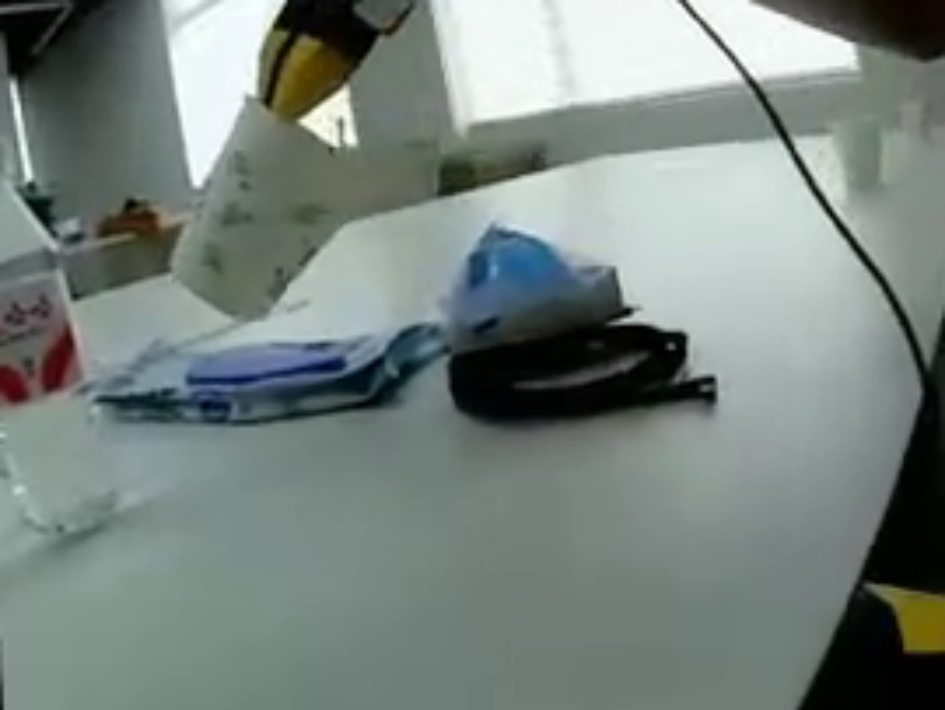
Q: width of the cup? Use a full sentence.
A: The width of the cup is 5.8 centimetres.
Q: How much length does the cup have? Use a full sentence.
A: Measured along its longest side, the cup is about 8.7 centimetres.
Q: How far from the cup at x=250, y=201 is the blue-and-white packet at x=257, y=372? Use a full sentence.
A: The blue-and-white packet and the cup are 16.6 centimetres apart.
